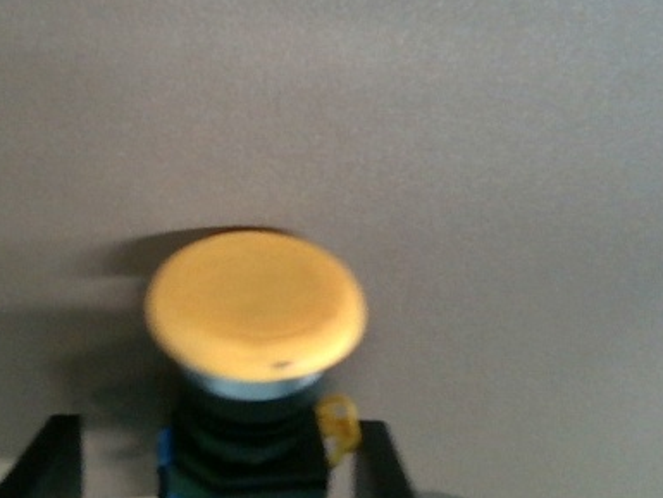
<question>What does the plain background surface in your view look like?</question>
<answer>A plain, smooth greyish surface</answer>
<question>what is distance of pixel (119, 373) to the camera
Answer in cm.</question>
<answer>Pixel (119, 373) sits about 14.5cm away.</answer>
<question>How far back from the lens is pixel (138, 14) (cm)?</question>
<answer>10.7cm, roughly.</answer>
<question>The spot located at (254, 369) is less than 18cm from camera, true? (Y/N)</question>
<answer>Y</answer>
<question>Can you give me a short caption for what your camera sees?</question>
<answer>A blurry close-up of a dark object with a round yellow top against a plain grey background.</answer>
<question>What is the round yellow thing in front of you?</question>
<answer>It looks like a smooth, rounded yellow cap or knob on top of a dark object.</answer>
